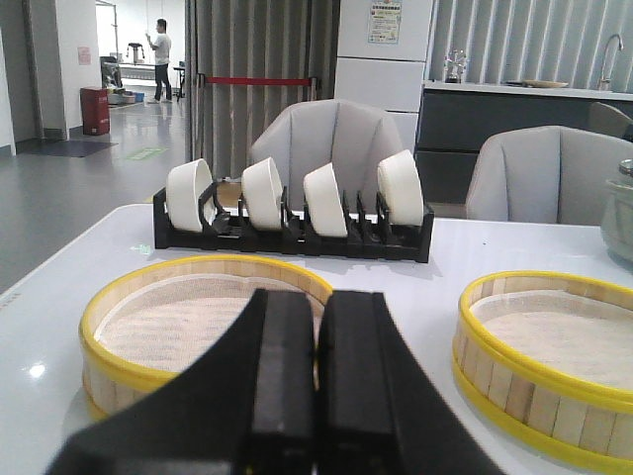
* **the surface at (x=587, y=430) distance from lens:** 34.7 centimetres.
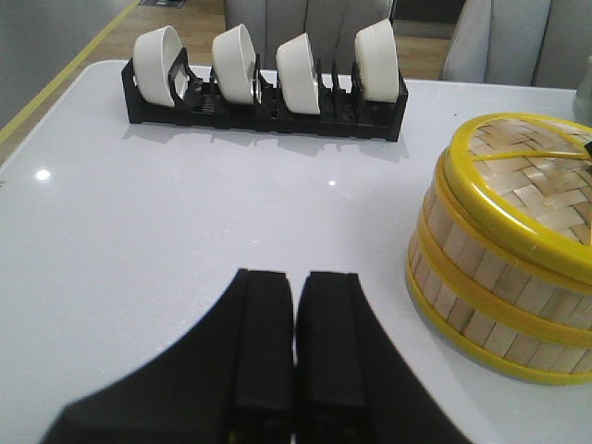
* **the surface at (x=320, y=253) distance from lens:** 49.2 centimetres.
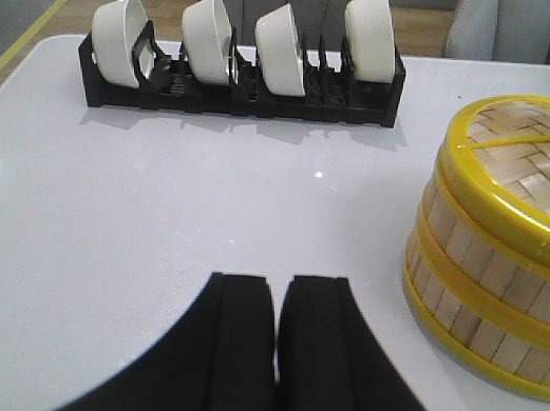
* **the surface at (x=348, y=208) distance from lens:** 55.2 centimetres.
